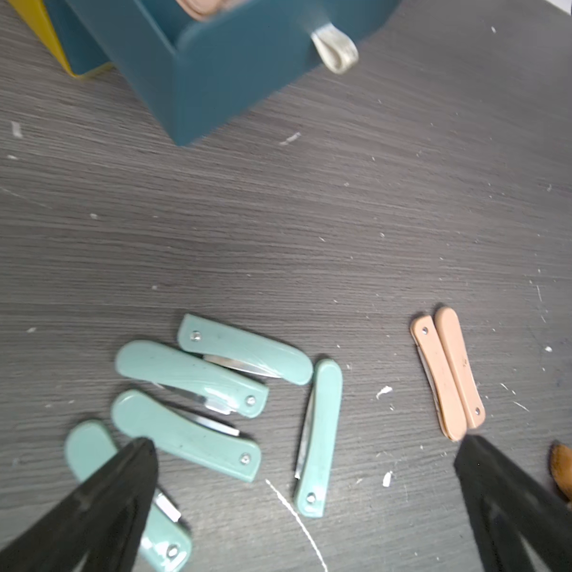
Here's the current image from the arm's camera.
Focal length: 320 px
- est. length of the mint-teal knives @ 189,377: 0.10 m
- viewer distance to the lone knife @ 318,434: 0.23 m
